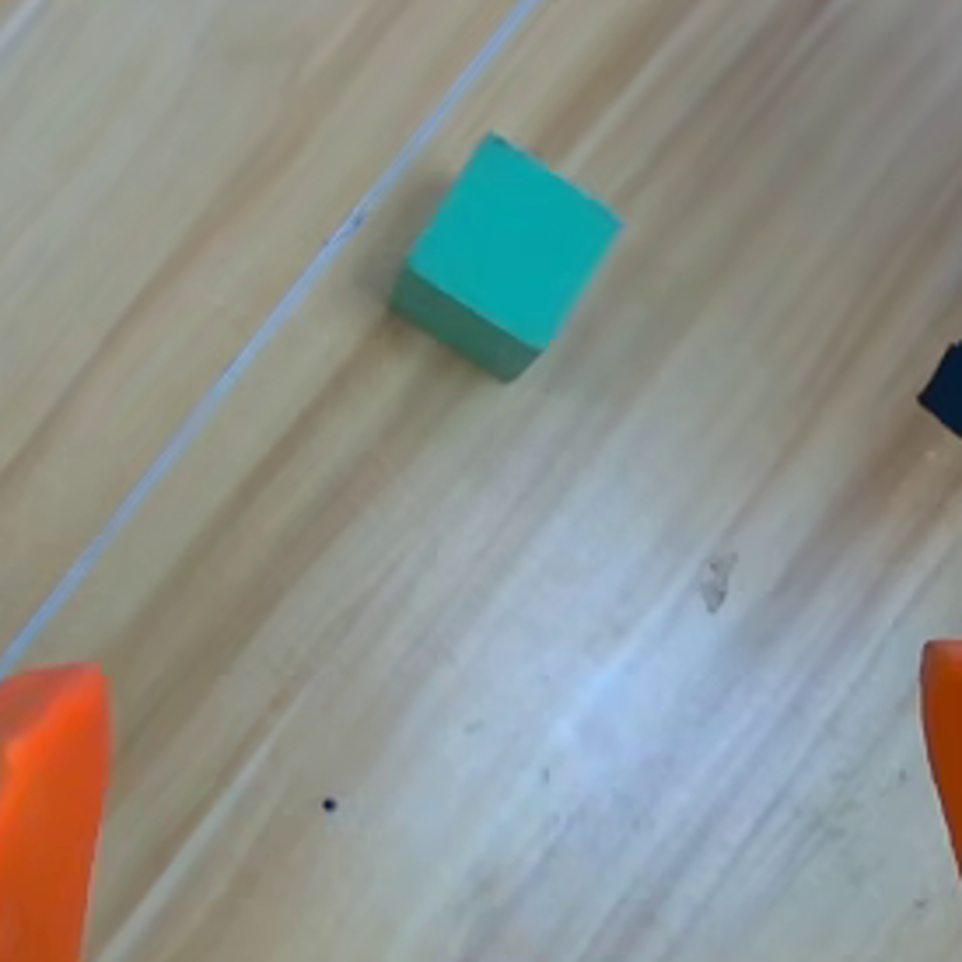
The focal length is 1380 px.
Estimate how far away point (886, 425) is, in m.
0.388
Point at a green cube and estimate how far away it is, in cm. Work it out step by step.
Position in the image: (512, 250)
Opposite edges: (451, 343), (559, 176)
Size in the image = √((559 − 451)² + (343 − 176)²) = 199 px
Physical size ≈ 4.9 cm
Distance from the camera = focal length × physical size ÷ size in the image = 1380 × 4.9 ÷ 199 = 34.0 cm
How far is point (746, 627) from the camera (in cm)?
38.1
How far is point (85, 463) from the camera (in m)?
0.359
